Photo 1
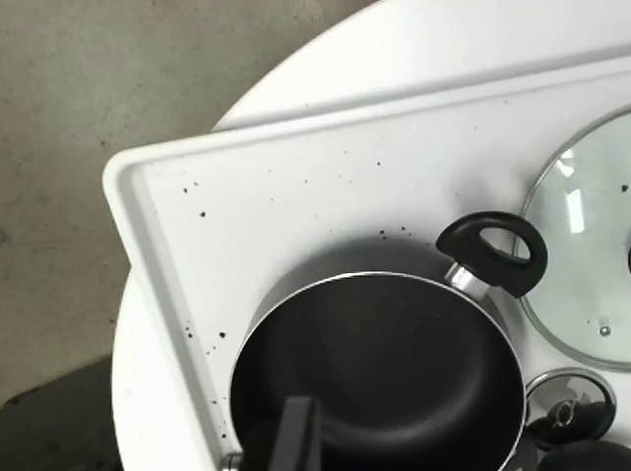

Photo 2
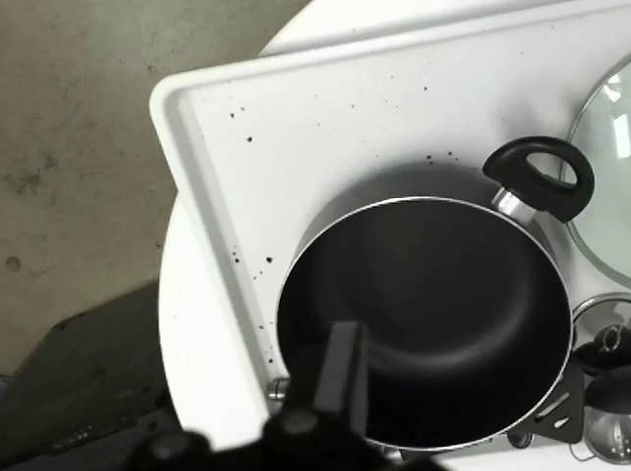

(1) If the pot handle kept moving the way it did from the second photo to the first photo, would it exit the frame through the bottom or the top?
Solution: the bottom
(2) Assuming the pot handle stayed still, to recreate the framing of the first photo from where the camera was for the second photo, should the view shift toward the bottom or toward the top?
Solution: toward the top
